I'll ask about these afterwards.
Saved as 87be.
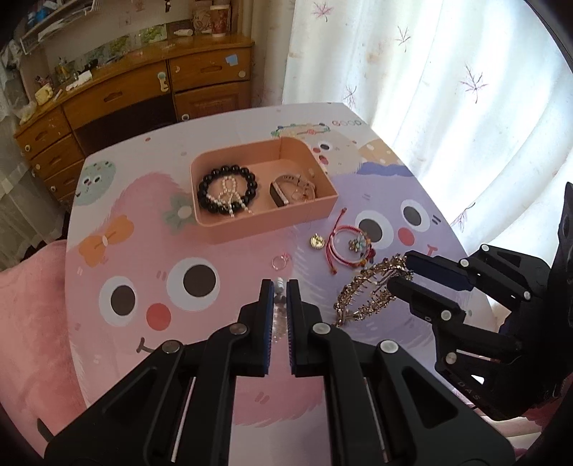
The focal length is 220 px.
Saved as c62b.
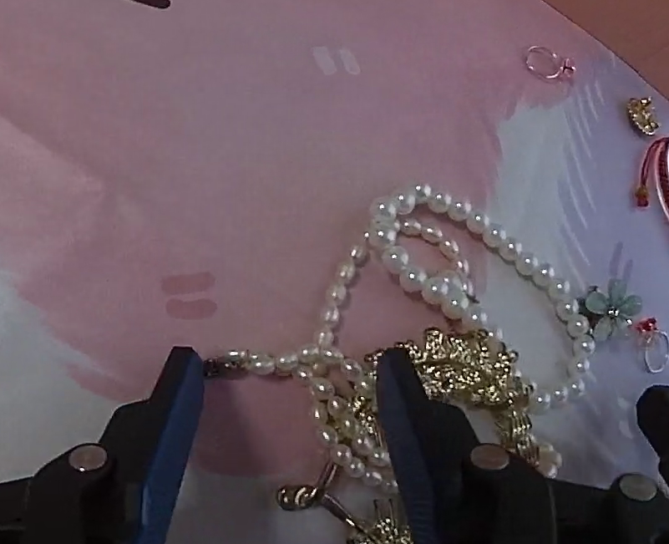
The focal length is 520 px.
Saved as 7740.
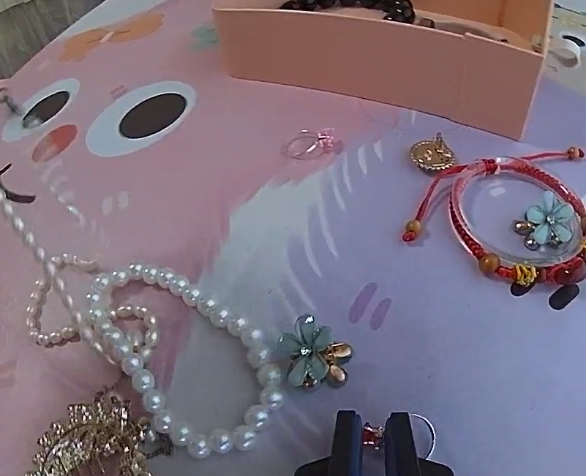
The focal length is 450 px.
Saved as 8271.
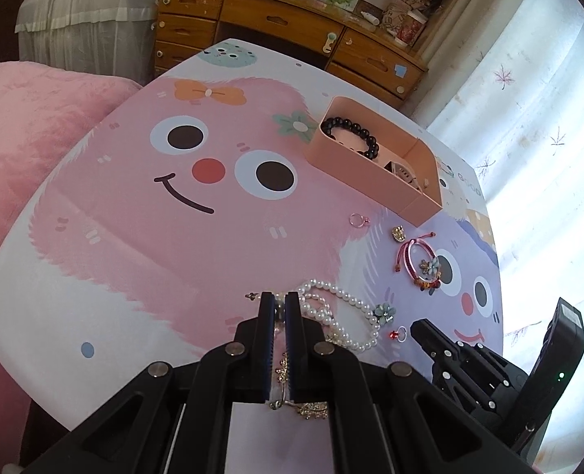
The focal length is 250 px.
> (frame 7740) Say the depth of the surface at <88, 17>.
approx. 401 mm
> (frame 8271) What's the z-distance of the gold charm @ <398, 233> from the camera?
approx. 280 mm
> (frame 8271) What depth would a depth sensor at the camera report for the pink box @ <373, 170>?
approx. 263 mm
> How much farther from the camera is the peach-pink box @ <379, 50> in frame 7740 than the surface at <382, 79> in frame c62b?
30 mm
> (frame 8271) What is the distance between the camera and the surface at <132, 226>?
approx. 186 mm
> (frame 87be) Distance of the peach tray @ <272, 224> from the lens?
approx. 279 mm
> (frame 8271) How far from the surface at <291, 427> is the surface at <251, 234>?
approx. 171 mm
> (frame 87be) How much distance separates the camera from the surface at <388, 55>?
approx. 316 mm
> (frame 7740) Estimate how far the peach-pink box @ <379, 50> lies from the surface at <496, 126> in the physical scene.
approx. 66 mm
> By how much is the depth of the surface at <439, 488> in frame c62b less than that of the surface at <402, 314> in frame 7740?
69 mm
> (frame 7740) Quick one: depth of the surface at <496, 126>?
approx. 194 mm
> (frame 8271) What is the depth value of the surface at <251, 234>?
approx. 222 mm
